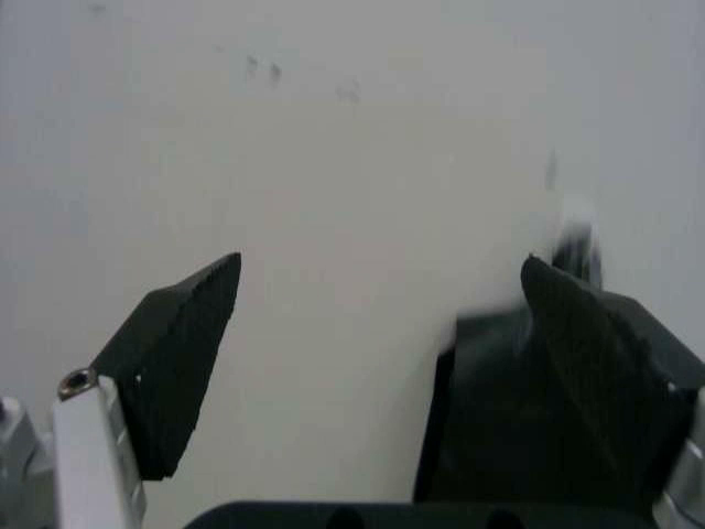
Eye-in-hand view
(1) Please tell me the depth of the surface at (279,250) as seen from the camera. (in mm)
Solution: approximately 461mm
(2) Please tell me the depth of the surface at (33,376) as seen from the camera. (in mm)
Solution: approximately 453mm
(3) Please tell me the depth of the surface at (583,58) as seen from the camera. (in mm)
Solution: approximately 466mm
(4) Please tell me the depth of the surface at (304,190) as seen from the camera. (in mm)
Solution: approximately 458mm
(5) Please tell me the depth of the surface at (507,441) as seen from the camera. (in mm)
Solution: approximately 454mm
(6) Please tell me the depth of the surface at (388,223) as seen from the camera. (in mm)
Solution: approximately 466mm
